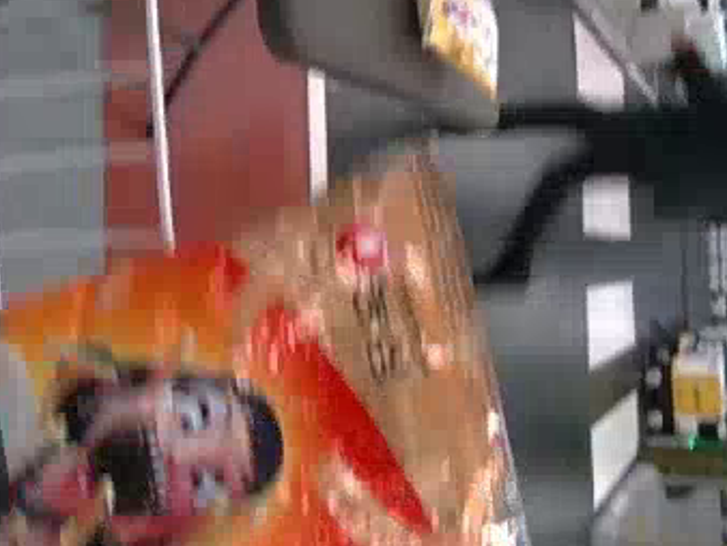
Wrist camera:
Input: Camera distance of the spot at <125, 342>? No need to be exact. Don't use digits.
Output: Twenty-two centimetres.
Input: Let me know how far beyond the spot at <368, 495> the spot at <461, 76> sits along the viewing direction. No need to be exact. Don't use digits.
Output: One hundred ten centimetres.
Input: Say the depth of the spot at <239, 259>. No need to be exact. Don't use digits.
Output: Twenty-three centimetres.
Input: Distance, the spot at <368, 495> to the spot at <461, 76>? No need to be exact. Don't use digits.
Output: One hundred seventeen centimetres.
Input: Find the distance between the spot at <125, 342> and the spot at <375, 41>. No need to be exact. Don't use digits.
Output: Ninety-one centimetres.
